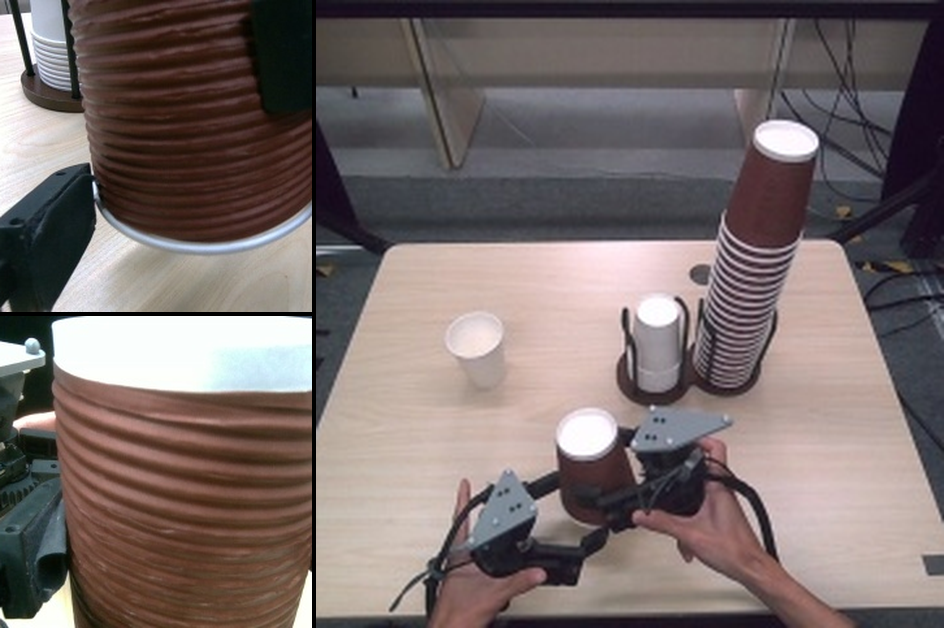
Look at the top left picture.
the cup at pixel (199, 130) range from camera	6.0 centimetres.
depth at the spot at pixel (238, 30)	5.3 centimetres.
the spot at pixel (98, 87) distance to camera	7.0 centimetres.
